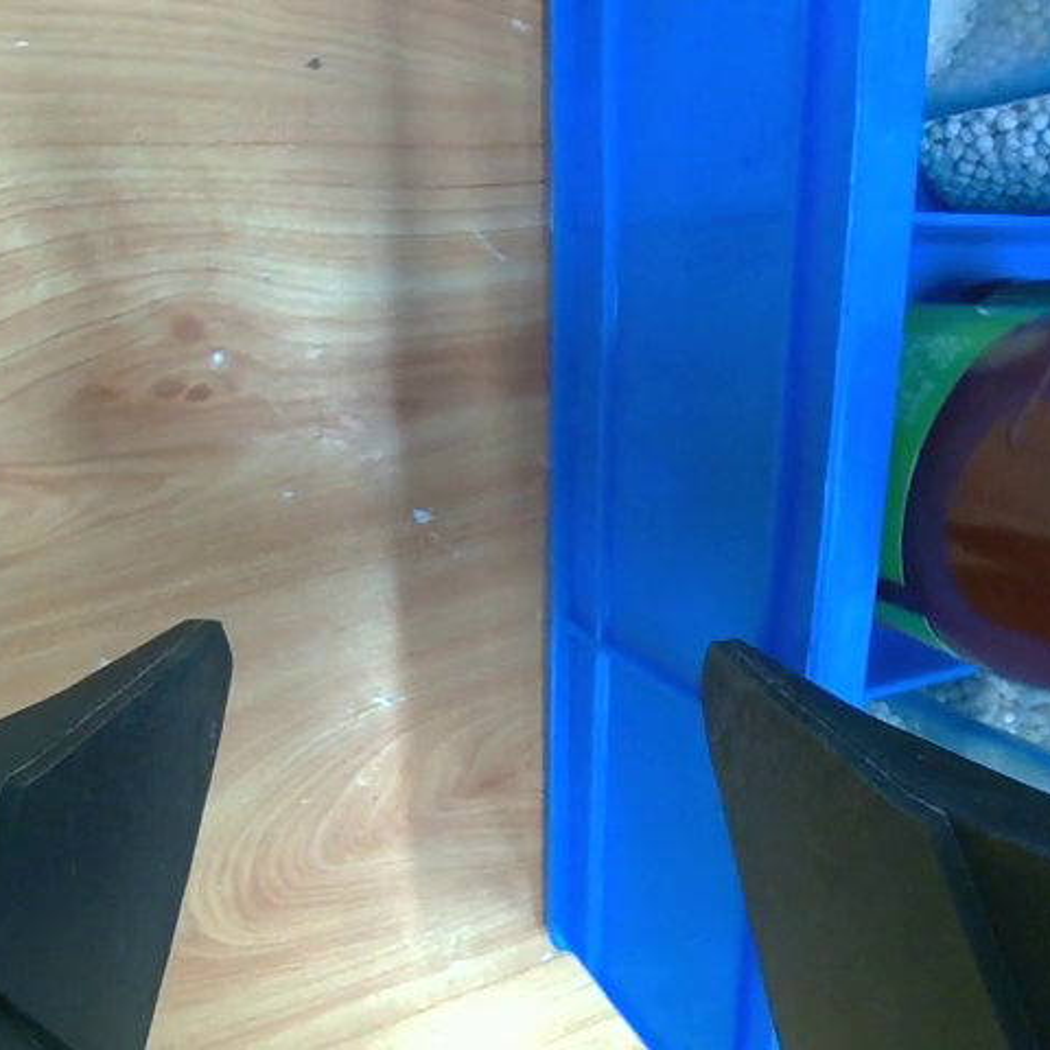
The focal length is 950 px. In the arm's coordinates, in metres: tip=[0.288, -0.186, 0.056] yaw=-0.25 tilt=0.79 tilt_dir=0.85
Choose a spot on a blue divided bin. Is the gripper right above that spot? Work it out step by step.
Blue divided bin: pixel (747, 239)
Going straight down, the gripper lands at: (365, 584)
Offset right in the picture ≈ 0.037 m
Offset up in the picture ≈ 0.063 m
Picture right, in the arm's axes = (cos(yaw), sin(yaw)) = (cos(-0.25), sin(-0.25)) = (0.969, -0.247)
Picture up, in the arm's axes = (-sin(yaw), cos(yaw)) = (0.247, 0.969)
Move = offset right × picture right + offset up × picture up = 0.037 × (0.969, -0.247) + 0.063 × (0.247, 0.969) = (0.051, 0.052) m
Target = tip + move = (0.288, -0.186) + (0.051, 0.052) = (0.339, -0.134) m
Length of the move = √(0.051² + 0.052²) = 0.073 m
Lined up (within 0.02 m)? 0.073 ≥ 0.02, so no
